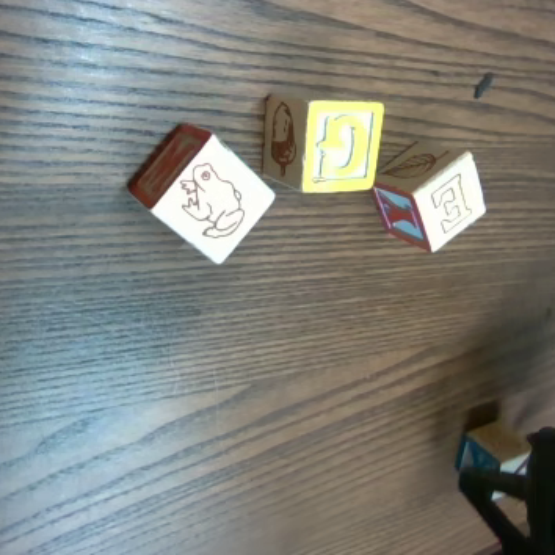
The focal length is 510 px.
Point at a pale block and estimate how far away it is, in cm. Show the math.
Location: (427, 188)
Edges: (385, 227), (473, 161)
Size in the image = sqrt((473 - 385)^2 + (227 - 161)^2) = 110 px
Real size: about 4.4 cm
Depth = focal length * real size / size in the image = 510 * 4.4 / 110 = 20.4 cm
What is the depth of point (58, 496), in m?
0.207
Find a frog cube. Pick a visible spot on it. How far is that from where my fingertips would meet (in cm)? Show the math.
Where the fingertips would meet: at (247, 454), depth: about 9.5 cm
Frog cube: at (196, 185), depth: about 15.2 cm
Forward = object depth - fingertip depth = 15.2 - 9.5 = 5.7 cm
Right of the fingertips: about -1.6 cm
Down from the fingertips: about -6.0 cm
Straight-line distance = sqrt(forward^2 + right^2 + down^2) = sqrt(5.7^2 + (-1.6)^2 + (-6.0)^2) = 8.4 cm
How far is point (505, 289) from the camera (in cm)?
28.2
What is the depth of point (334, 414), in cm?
26.0
